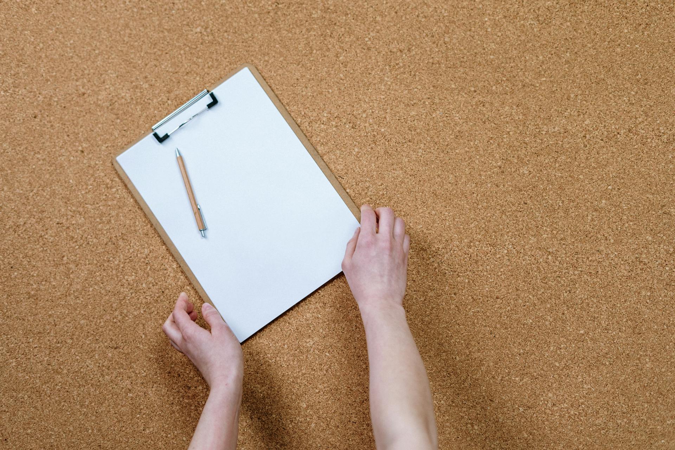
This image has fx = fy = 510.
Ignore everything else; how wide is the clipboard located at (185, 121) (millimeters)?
about 252 mm

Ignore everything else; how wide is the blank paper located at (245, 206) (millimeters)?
about 217 mm

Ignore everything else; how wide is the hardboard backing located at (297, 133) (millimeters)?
about 233 mm

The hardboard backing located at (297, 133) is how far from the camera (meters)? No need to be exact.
about 0.69 m

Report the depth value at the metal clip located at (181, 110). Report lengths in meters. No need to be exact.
about 0.69 m

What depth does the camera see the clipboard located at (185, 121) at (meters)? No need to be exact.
about 0.69 m

